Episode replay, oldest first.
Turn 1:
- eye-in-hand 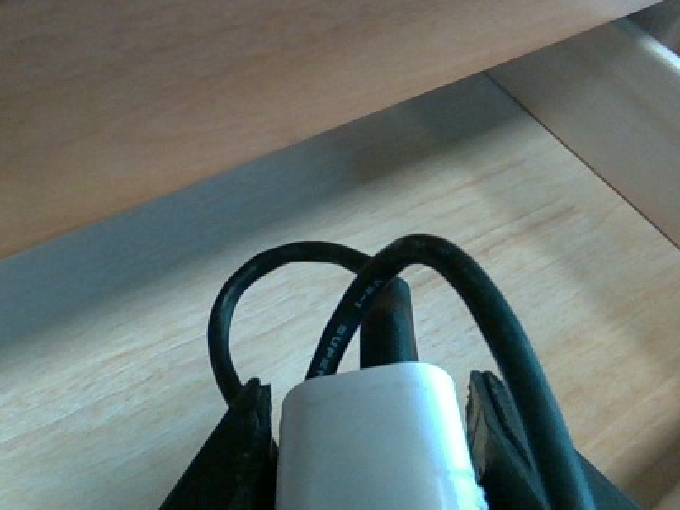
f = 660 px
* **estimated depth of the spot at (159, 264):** 28.7 centimeters.
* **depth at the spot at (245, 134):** 16.7 centimeters.
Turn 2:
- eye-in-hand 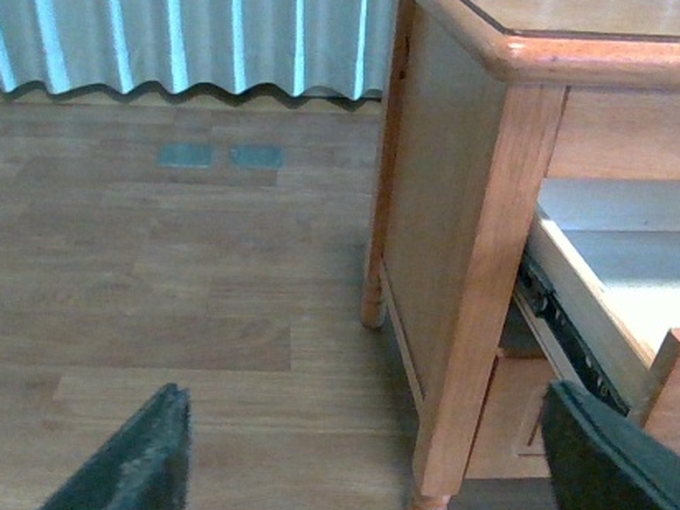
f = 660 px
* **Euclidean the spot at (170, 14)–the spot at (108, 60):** 22.1 centimeters.
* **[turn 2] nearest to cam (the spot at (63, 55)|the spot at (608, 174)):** The spot at (608, 174).
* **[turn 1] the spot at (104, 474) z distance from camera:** 23.2 centimeters.
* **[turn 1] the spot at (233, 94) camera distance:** 15.0 centimeters.
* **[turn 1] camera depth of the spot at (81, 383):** 24.7 centimeters.
